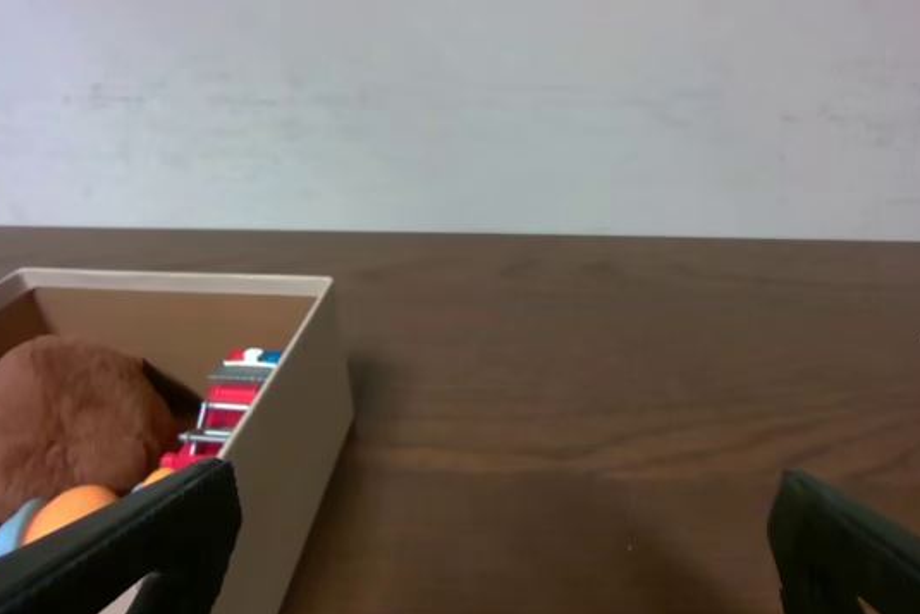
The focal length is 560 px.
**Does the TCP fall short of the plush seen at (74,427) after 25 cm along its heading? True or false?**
False.

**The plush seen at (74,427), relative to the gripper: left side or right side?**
Left.

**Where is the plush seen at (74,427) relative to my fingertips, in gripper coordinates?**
Left: 19.2 cm, down: 8.3 cm, forward: 13.2 cm.

